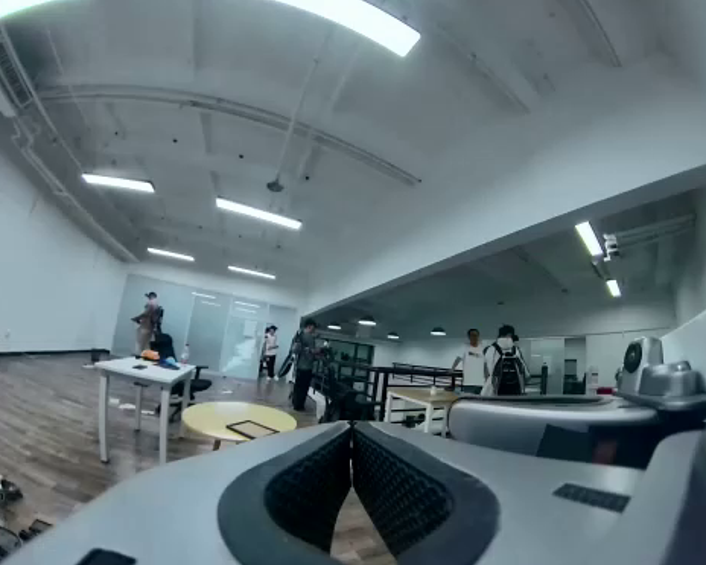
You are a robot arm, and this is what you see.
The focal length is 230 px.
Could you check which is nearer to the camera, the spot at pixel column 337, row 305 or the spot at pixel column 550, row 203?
the spot at pixel column 550, row 203

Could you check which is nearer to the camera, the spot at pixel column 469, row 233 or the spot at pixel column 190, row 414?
the spot at pixel column 190, row 414

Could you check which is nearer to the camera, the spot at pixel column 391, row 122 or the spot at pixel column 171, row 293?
the spot at pixel column 391, row 122

